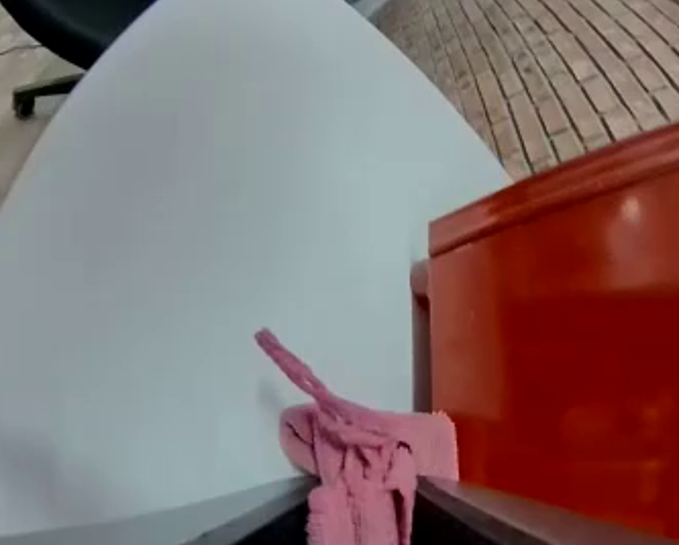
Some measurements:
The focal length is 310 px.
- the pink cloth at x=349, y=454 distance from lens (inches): 3
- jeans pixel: not found
